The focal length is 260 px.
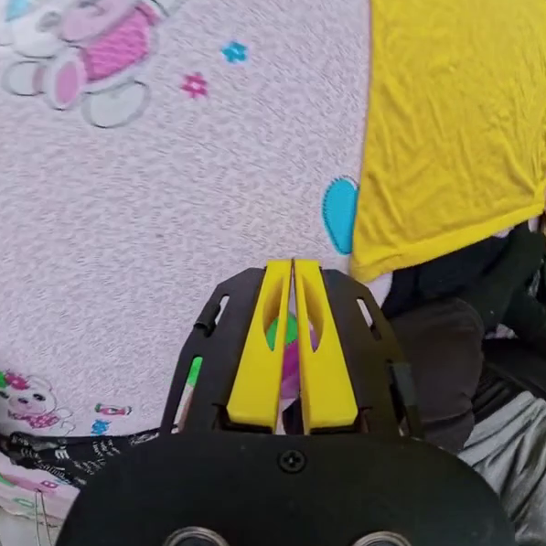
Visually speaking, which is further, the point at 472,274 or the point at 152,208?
the point at 472,274

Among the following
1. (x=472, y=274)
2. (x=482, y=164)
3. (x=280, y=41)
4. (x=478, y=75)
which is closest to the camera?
(x=280, y=41)

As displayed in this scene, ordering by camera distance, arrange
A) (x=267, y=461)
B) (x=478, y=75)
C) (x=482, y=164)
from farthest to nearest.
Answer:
(x=482, y=164), (x=478, y=75), (x=267, y=461)

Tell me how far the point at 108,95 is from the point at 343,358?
0.731 feet

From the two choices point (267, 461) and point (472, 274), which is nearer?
point (267, 461)

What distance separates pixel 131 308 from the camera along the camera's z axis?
0.227 meters

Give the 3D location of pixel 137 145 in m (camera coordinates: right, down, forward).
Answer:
(-0.106, -0.097, 0.170)

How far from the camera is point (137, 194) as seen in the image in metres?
0.188

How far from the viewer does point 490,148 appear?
0.994ft

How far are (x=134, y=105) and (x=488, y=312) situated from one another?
625 mm

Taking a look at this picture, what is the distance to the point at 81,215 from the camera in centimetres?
17.7

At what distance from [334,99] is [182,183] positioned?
15.5 centimetres

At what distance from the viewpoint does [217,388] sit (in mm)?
70

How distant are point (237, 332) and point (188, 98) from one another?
17.9cm

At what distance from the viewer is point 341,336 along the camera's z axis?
8.5 centimetres

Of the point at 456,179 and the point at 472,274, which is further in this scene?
the point at 472,274

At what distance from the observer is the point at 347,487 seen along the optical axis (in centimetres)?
4.2

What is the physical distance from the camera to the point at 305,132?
0.685ft

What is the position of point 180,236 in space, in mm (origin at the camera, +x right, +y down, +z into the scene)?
(-81, -31, 215)

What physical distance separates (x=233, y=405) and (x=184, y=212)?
178 mm

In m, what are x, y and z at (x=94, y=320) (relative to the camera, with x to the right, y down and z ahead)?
(-0.176, 0.048, 0.218)

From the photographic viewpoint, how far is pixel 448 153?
269 millimetres

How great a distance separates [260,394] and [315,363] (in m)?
0.020
